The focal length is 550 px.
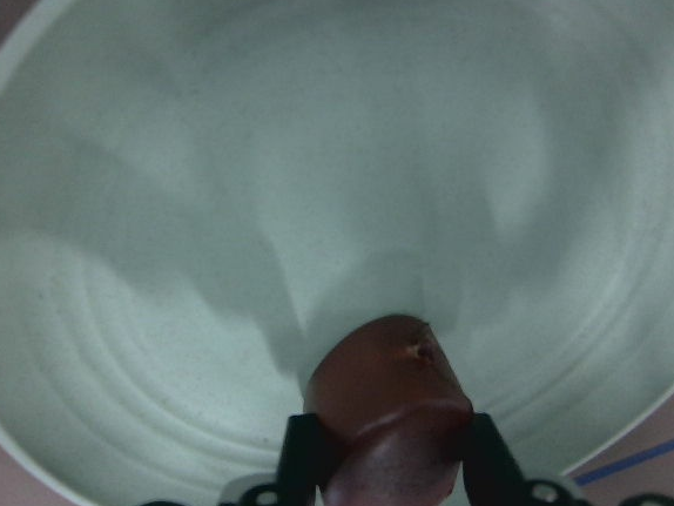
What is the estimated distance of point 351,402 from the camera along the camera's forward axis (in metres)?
0.152

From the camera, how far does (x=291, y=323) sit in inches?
6.65

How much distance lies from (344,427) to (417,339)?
0.112 ft

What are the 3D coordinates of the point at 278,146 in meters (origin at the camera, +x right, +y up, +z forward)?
(-0.014, 0.026, 0.134)

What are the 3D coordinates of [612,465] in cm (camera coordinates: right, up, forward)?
(14.0, -10.8, 27.5)

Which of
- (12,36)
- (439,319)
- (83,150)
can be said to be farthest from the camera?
(439,319)

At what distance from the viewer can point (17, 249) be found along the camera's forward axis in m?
0.127

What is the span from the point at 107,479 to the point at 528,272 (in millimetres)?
142

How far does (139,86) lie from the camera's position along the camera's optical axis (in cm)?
11.8

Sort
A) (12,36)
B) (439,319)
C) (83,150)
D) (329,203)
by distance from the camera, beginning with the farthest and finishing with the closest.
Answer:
(439,319)
(329,203)
(83,150)
(12,36)

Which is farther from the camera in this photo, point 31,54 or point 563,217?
point 563,217

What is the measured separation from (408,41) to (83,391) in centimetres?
12.2

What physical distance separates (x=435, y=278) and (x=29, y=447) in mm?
118

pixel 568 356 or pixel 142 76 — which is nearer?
pixel 142 76

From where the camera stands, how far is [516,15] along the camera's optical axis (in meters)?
0.126

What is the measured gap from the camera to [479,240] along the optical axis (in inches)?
6.53

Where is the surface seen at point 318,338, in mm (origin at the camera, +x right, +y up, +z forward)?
(-6, -27, 175)

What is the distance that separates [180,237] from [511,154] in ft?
0.299

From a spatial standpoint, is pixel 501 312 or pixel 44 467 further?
pixel 501 312

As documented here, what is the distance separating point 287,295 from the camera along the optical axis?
6.37 inches

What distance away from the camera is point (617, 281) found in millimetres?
184

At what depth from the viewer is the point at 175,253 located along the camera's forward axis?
14.4 centimetres

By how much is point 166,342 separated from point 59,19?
0.088 m
